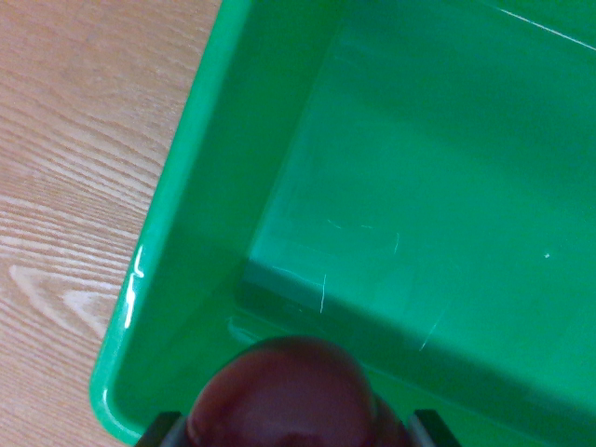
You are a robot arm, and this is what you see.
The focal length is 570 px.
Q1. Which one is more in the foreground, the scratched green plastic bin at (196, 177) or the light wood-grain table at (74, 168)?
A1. That's the scratched green plastic bin.

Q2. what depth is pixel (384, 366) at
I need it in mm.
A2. 362 millimetres, roughly.

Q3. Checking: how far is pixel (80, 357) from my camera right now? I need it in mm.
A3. That's 403 millimetres.

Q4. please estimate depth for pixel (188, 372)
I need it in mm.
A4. 305 millimetres or so.

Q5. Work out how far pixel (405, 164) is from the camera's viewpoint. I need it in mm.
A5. Depth: 341 millimetres.

